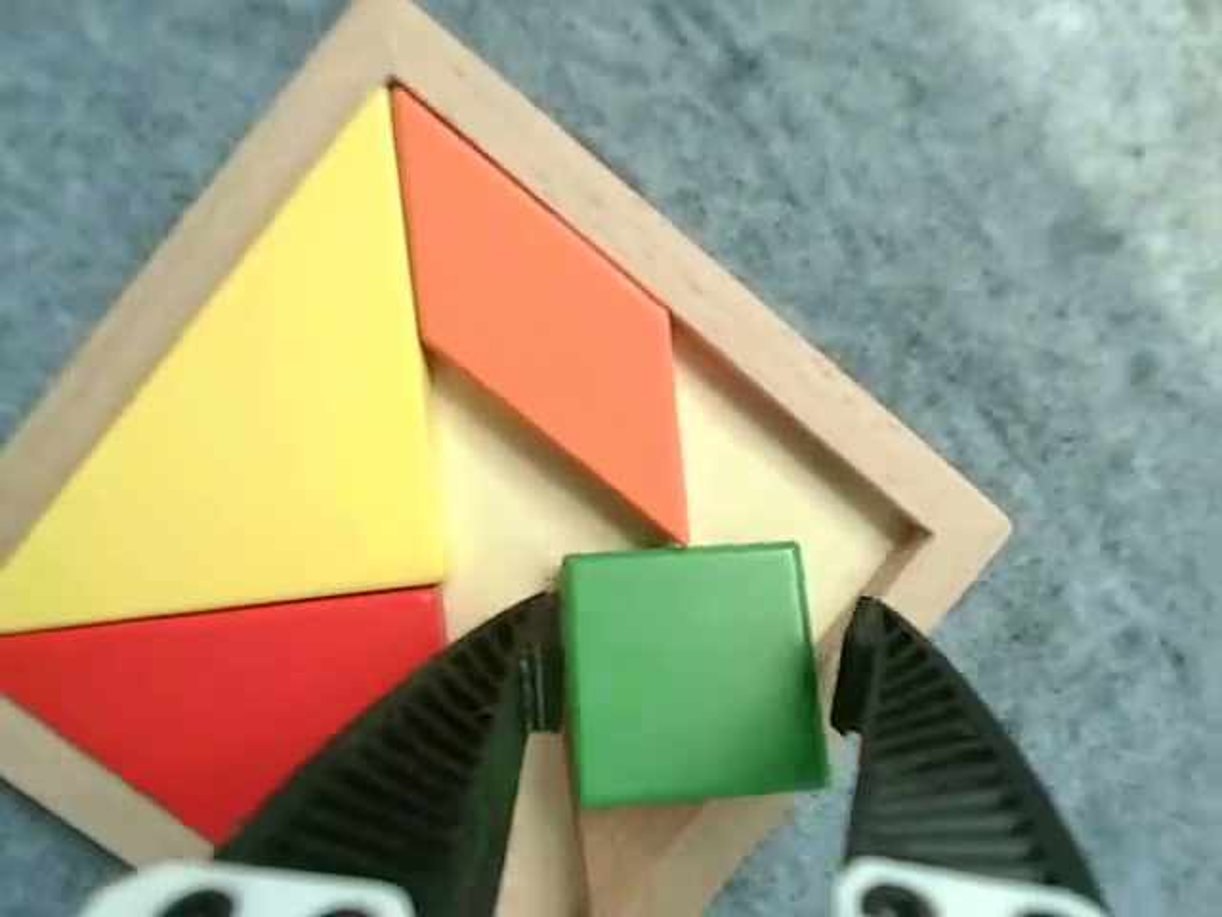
Query: How broad is the green square?
Result: ~35 mm
Query: Checking: how far is the green square from my camera right now?
Result: ~119 mm
Query: Estimate how far from the lens the tray is.
Result: ~128 mm
